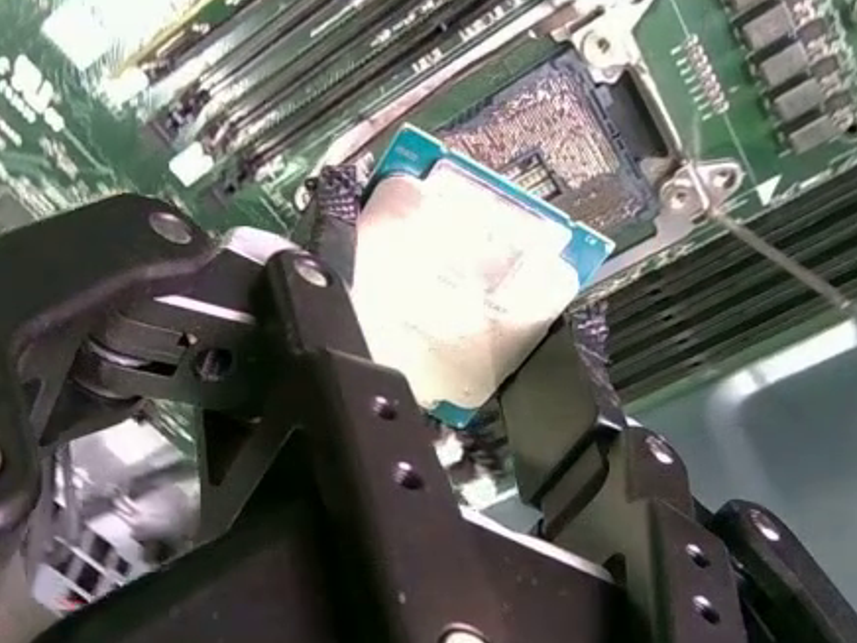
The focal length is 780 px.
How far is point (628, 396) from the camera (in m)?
0.246
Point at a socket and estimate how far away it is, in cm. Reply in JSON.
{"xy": [574, 124], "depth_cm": 19.4}
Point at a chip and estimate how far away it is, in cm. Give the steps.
Position in the image: (494, 303)
Opposite edges: (354, 227), (539, 337)
Span in pixels = √((539 − 354)² + (337 − 227)²) = 215 px
Real span ≈ 4.1 cm
Distance from the camera = focal length × real span / span in pixels = 780 × 4.1 / 215 = 14.9 cm
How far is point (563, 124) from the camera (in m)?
0.194
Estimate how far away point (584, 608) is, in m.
0.086
